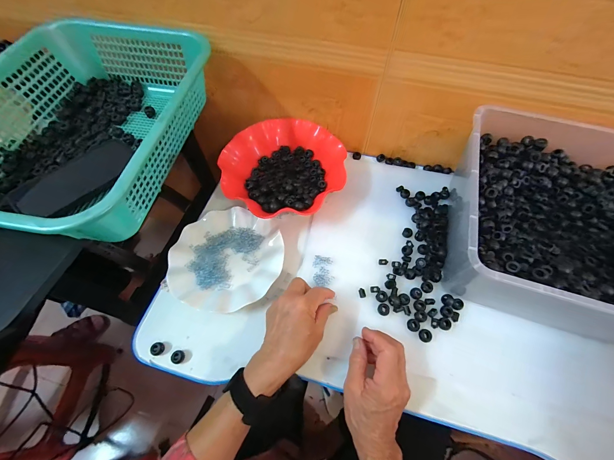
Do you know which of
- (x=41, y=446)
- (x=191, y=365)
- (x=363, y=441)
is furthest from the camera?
(x=41, y=446)

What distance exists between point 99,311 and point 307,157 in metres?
1.21

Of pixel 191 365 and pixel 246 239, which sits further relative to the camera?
pixel 246 239

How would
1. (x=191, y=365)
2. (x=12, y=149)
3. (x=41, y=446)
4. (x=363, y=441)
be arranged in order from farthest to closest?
(x=41, y=446) → (x=12, y=149) → (x=191, y=365) → (x=363, y=441)

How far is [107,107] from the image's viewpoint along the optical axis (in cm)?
47.6

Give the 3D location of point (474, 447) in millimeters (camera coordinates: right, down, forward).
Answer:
(525, 682, 835)

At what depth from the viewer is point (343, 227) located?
483 millimetres

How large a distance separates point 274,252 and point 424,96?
380mm

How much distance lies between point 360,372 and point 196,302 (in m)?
0.26

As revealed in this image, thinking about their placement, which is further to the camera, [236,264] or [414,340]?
[236,264]

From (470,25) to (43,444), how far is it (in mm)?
1379

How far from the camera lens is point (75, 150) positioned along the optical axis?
1.391 feet

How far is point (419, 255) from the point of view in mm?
442

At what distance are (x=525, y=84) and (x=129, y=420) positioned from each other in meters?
1.49

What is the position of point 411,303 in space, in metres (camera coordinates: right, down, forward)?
(0.159, 0.111, 0.406)

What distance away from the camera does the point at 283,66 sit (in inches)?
18.95

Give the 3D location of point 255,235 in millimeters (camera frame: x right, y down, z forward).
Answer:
(-91, 10, 466)

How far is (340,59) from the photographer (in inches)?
17.69

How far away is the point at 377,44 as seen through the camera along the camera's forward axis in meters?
0.40

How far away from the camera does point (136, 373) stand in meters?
1.06

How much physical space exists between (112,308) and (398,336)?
1.27 m

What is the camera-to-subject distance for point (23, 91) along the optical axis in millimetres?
428
